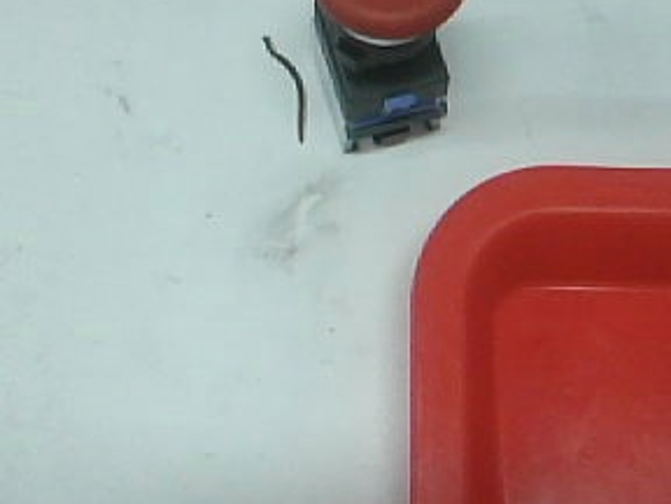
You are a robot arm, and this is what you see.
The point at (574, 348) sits 305 mm from the camera.
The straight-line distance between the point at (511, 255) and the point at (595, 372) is 40 mm.
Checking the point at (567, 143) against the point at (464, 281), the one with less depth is the point at (464, 281).
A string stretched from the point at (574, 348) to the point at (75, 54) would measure 165 mm.
